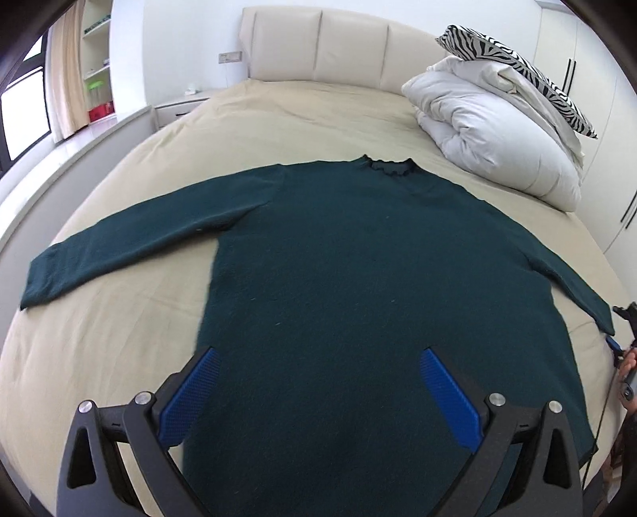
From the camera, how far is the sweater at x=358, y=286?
About 22 cm.
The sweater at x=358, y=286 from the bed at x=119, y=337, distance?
My estimate is 22 cm.
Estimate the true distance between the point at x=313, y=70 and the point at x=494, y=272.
Roughly 161 cm.
